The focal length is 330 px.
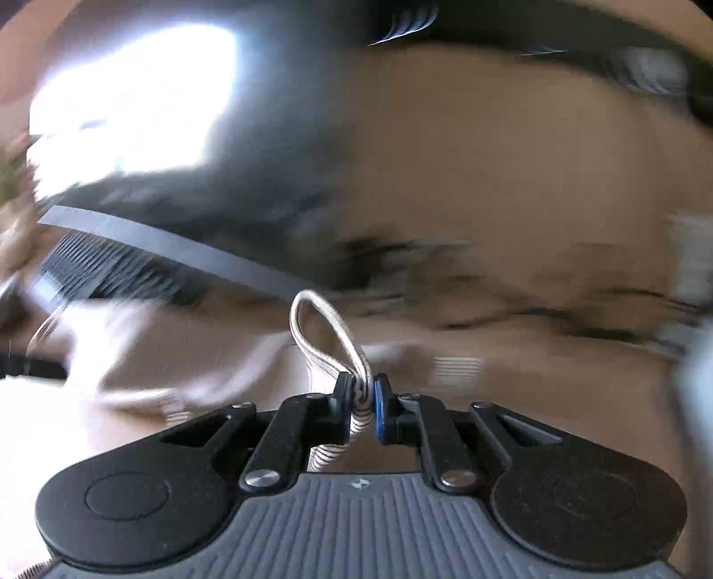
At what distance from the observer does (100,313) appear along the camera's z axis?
28.9 centimetres

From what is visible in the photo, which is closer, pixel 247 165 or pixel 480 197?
pixel 247 165

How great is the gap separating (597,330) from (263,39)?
0.48m

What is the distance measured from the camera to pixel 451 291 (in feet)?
1.32

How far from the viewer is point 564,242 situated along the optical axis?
337mm

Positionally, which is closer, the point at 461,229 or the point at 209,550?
the point at 209,550

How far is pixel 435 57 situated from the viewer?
0.29 meters

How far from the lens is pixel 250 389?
0.27 m

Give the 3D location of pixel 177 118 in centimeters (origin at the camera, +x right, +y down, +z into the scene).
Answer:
(-16.1, -16.3, 24.2)

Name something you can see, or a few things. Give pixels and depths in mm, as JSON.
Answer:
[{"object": "cloth", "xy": [187, 356], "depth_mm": 284}]

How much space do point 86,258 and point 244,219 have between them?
1.055ft

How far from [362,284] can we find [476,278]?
0.451 feet

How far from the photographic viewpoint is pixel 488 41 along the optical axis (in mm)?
262

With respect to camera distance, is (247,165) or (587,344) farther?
(587,344)

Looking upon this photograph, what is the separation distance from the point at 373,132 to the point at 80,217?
42.4 centimetres

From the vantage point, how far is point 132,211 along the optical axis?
0.31 metres

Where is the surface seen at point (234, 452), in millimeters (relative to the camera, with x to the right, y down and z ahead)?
(-28, 34, 69)

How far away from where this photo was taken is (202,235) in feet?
0.91
